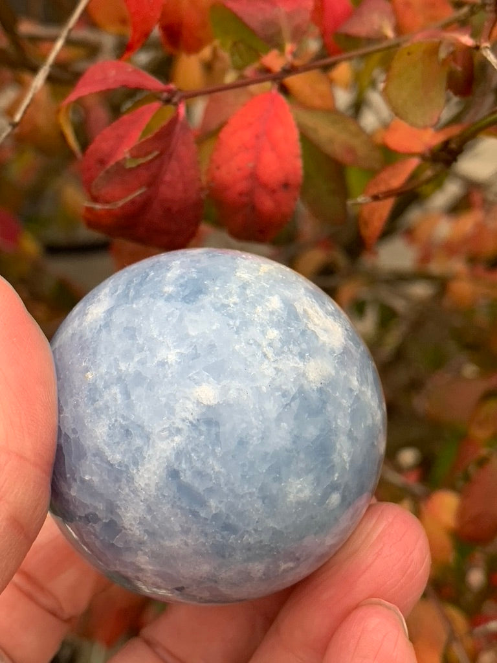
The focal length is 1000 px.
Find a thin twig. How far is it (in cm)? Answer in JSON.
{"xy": [324, 62], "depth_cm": 19.4}
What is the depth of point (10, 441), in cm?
17.4
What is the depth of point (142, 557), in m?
0.180
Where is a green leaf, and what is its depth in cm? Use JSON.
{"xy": [323, 184], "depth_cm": 22.3}
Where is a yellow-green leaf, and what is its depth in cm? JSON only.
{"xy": [338, 137], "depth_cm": 20.9}
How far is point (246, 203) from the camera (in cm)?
20.2
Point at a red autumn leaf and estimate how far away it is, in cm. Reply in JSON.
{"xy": [256, 168], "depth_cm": 19.9}
